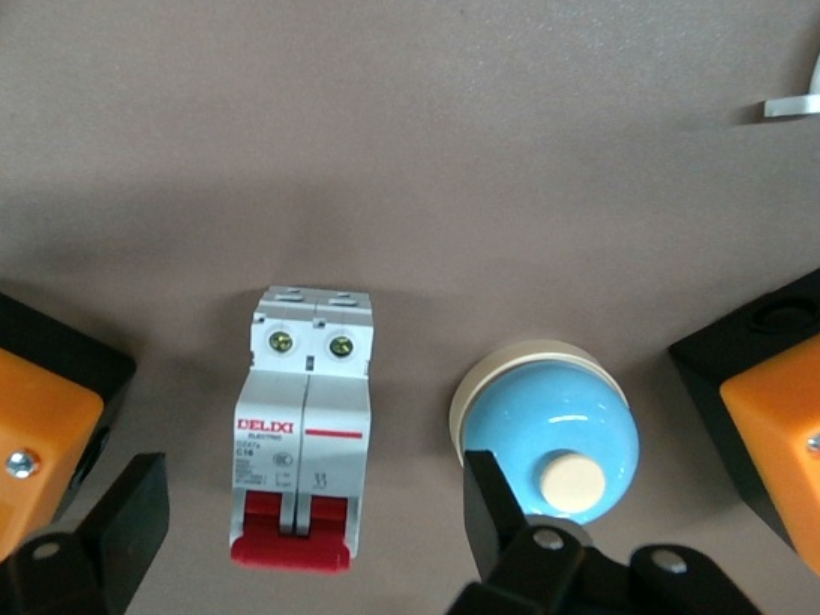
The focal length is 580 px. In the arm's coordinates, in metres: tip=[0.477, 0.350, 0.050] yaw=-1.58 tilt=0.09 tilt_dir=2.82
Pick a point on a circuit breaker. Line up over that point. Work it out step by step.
Circuit breaker: at (305, 428)
Spot straight below the gripper: (314, 468)
Offset right in the picture ≈ -0.001 m
Offset up in the picture ≈ 0.018 m
Picture right, in the arm's axes = (cos(yaw), sin(yaw)) = (cos(-1.58), sin(-1.58)) = (-0.009, -1.000)
Picture up, in the arm's axes = (-sin(yaw), cos(yaw)) = (1.000, -0.009)
Move = offset right · picture right + offset up · picture up = -0.001 · (-0.009, -1.000) + 0.018 · (1.000, -0.009) = (0.018, 0.001) m
Target = tip + move = (0.477, 0.350) + (0.018, 0.001) = (0.495, 0.351) m
Length of the move = √(0.018² + 0.001²) = 0.018 m
Lined up before the move (within 0.02 m)? 0.018 < 0.02, so yes
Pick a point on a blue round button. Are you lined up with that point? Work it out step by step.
Blue round button: at (543, 435)
Spot straight below the gripper: (314, 468)
Offset right in the picture ≈ 0.070 m
Offset up in the picture ≈ 0.000 m
Picture right, in the arm's axes = (cos(yaw), sin(yaw)) = (cos(-1.58), sin(-1.58)) = (-0.009, -1.000)
Picture up, in the arm's axes = (-sin(yaw), cos(yaw)) = (1.000, -0.009)
Move = offset right · picture right + offset up · picture up = 0.070 · (-0.009, -1.000) + 0.000 · (1.000, -0.009) = (-0.001, -0.070) m
Target = tip + move = (0.477, 0.350) + (-0.001, -0.070) = (0.476, 0.280) m
Length of the move = √((-0.001)² + (-0.070)²) = 0.070 m
Lined up (within 0.02 m)? 0.070 ≥ 0.02, so no
